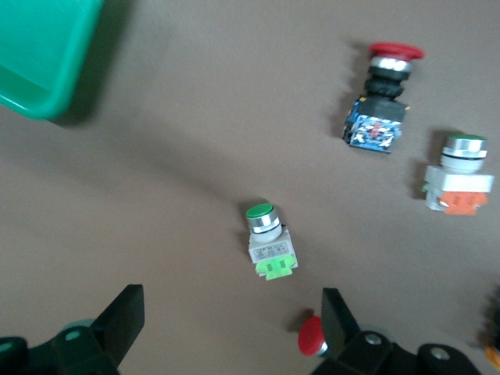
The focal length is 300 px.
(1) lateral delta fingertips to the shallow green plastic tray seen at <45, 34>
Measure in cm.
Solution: 15.3 centimeters left
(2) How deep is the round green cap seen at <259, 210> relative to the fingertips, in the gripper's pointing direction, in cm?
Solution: about 10.4 centimeters
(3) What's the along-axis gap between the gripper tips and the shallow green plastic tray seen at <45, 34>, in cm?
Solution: about 8.9 centimeters
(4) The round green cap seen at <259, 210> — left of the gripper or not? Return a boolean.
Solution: false
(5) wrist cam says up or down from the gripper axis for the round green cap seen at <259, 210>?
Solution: up
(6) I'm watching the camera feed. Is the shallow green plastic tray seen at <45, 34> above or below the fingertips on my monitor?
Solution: above
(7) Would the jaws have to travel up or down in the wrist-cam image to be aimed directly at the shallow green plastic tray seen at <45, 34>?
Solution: up
